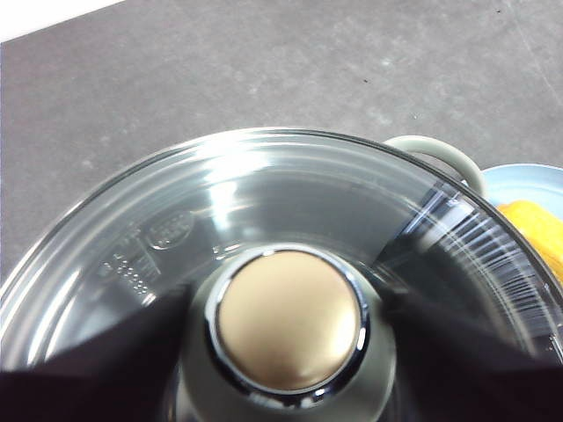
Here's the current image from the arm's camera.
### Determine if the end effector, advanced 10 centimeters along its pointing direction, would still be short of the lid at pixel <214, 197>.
No.

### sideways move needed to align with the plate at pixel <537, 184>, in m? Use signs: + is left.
-0.222

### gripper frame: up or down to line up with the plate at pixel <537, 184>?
down

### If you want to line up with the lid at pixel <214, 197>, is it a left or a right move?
left

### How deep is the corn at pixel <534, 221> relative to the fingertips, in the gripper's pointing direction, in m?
0.169

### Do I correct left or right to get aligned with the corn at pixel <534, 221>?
right

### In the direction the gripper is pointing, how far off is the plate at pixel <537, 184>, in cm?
23.0

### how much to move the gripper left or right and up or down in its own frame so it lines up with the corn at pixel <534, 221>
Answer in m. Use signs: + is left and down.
(-0.188, 0.043)

